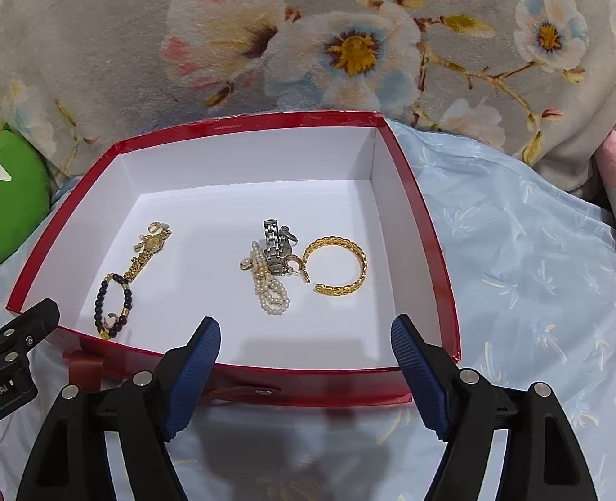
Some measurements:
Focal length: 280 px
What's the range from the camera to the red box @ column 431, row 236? 151 mm
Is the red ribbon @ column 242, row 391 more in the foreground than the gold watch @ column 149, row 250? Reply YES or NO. YES
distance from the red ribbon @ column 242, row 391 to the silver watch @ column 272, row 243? 137 mm
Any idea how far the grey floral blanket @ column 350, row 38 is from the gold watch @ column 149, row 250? 347 mm
